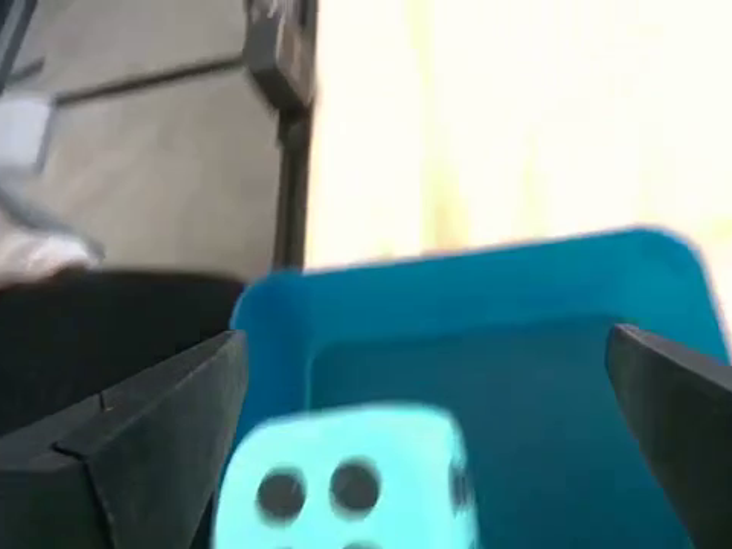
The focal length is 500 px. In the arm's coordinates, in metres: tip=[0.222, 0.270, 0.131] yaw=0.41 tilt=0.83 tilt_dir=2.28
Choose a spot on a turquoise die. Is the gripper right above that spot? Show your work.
Turquoise die: pixel (345, 481)
Spot straight below the gripper: (506, 428)
Offset right in the image ~ -0.044 m
Offset up in the image ~ -0.023 m
Image right, in the arm's axes = (cos(yaw), sin(yaw)) = (cos(0.41), sin(0.41)) = (0.917, 0.399)
Image up, in the arm's axes = (-sin(yaw), cos(yaw)) = (-0.399, 0.917)
Move = offset right * image right + offset up * image up = -0.044 * (0.917, 0.399) + (-0.023) * (-0.399, 0.917) = (-0.031, -0.039) m
Target = tip + move = (0.222, 0.270) + (-0.031, -0.039) = (0.191, 0.231) m
Distance to move = sqrt((-0.031)**2 + (-0.039)**2) = 0.050 m
Lined up (within 0.02 m)? 0.050 >= 0.02, so no
